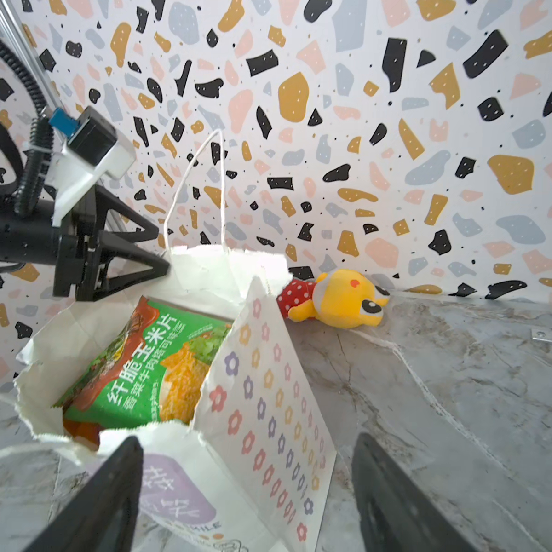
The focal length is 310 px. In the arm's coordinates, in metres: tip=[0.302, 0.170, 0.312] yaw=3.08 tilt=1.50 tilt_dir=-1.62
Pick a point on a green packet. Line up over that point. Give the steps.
Green packet: pixel (143, 377)
Spot straight below the gripper: below the image
Error right in the image ≈ -0.099 m
Error up in the image ≈ 0.112 m
Image right, in the arm's axes = (cos(yaw), sin(yaw)) = (cos(3.08), sin(3.08)) = (-0.998, 0.062)
Image up, in the arm's axes = (-sin(yaw), cos(yaw)) = (-0.062, -0.998)
Move = error right * image right + error up * image up = -0.099 * (-0.998, 0.062) + 0.112 * (-0.062, -0.998) = (0.092, -0.118) m
Target = tip + move = (0.302, 0.170) + (0.092, -0.118) = (0.394, 0.052) m
Length of the move = sqrt(0.092^2 + (-0.118)^2) = 0.150 m
Lined up already (within 0.02 m)? 0.150 >= 0.02, so no
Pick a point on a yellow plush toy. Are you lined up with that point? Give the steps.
Yellow plush toy: pixel (339, 296)
Spot straight below the gripper: below the image
Error right in the image ≈ 0.096 m
Error up in the image ≈ 0.337 m
Image right, in the arm's axes = (cos(yaw), sin(yaw)) = (cos(3.08), sin(3.08)) = (-0.998, 0.062)
Image up, in the arm's axes = (-sin(yaw), cos(yaw)) = (-0.062, -0.998)
Move = error right * image right + error up * image up = 0.096 * (-0.998, 0.062) + 0.337 * (-0.062, -0.998) = (-0.117, -0.330) m
Target = tip + move = (0.302, 0.170) + (-0.117, -0.330) = (0.185, -0.160) m
Length of the move = sqrt((-0.117)^2 + (-0.330)^2) = 0.350 m
Lined up (within 0.02 m)? 0.350 >= 0.02, so no
